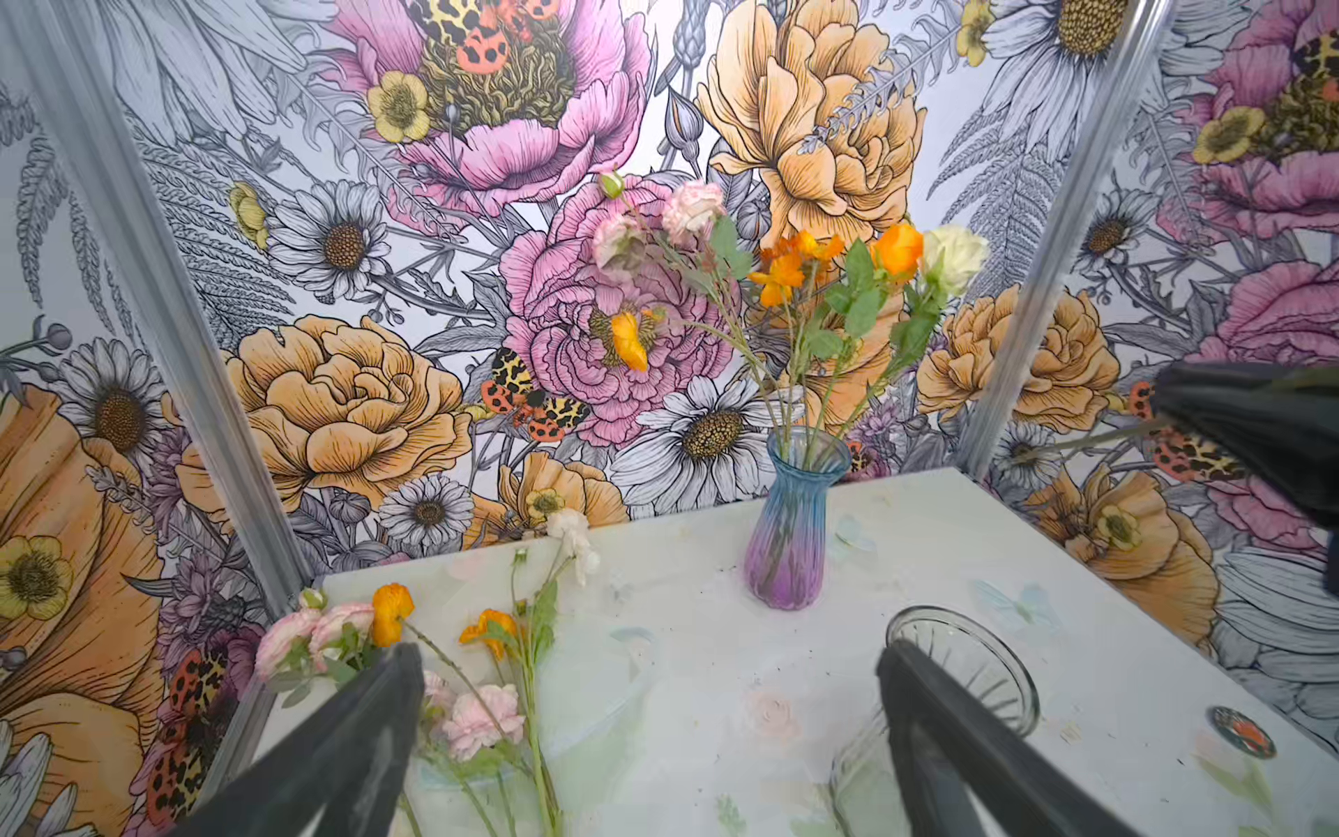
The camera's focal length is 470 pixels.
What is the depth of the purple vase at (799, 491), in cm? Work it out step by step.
Physical size ≈ 23.5 cm
Edges: (772, 607), (814, 429)
Apparent size = √((814 - 772)² + (607 - 429)²) = 183 px
Distance = focal length × physical size / apparent size = 470 × 23.5 / 183 = 60.4 cm
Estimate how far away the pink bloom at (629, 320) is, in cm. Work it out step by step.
Physical size ≈ 28.9 cm
Edges: (552, 221), (682, 389)
Apparent size = √((682 - 552)² + (389 - 221)²) = 212 px
Distance = focal length × physical size / apparent size = 470 × 28.9 / 212 = 64.1 cm
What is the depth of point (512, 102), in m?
0.513
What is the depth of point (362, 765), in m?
0.077
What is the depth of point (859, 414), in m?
0.841
